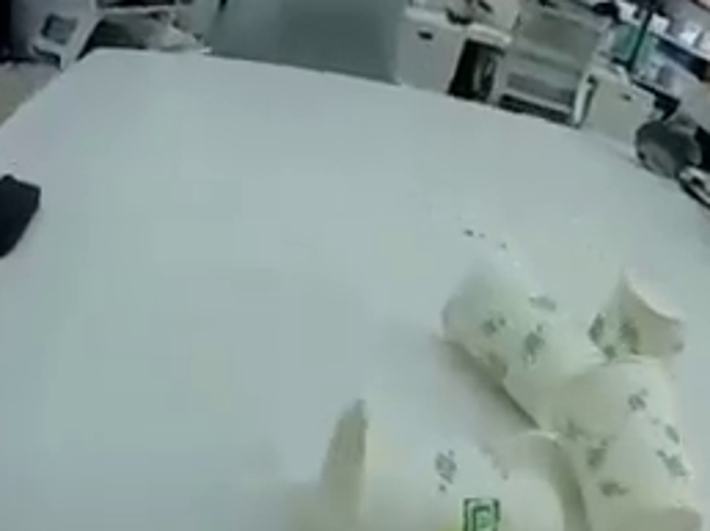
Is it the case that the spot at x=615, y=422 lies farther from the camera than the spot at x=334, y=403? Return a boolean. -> false
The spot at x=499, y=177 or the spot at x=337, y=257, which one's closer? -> the spot at x=337, y=257
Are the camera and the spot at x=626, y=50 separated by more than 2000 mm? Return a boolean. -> true
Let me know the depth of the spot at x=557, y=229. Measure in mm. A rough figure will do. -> 602 mm
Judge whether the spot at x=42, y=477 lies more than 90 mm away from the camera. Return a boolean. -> true
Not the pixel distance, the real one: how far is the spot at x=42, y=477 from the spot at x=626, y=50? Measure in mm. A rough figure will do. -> 4134 mm
